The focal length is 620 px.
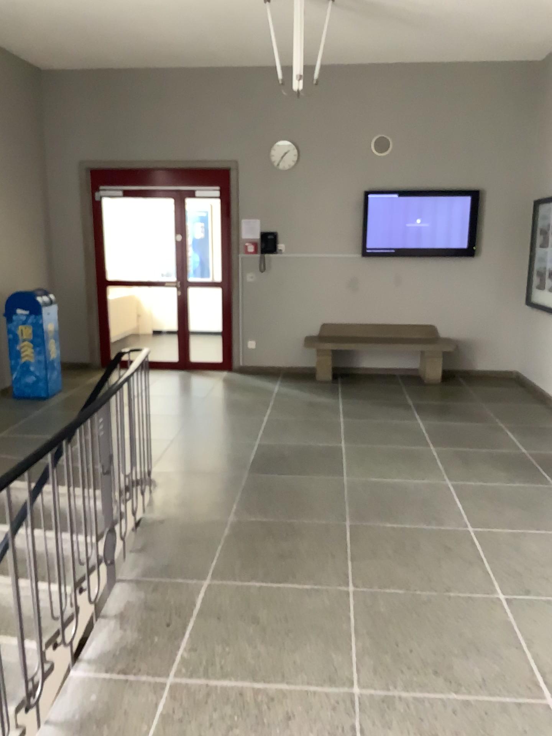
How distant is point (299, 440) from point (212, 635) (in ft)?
8.22

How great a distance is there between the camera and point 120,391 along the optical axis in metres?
3.73

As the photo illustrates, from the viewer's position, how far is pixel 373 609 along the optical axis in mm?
2715

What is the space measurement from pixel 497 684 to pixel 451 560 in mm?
878

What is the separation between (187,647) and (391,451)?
256 centimetres

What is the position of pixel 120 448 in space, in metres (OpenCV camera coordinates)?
(-0.84, 0.48, 3.37)

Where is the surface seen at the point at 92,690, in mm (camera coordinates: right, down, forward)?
(-658, 1188, 2219)

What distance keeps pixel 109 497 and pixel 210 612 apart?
718mm

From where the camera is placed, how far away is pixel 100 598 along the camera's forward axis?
2736 millimetres

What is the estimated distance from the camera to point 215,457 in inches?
181

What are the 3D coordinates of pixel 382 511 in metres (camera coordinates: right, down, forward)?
(0.64, 0.91, 3.68)

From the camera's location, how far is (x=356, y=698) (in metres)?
2.19

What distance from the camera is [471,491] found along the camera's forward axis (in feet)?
13.0

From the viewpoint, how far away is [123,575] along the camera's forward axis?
9.78 feet

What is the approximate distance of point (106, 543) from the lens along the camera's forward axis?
113 inches

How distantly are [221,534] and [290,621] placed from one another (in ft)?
2.83

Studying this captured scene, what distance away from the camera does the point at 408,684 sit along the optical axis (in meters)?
2.26
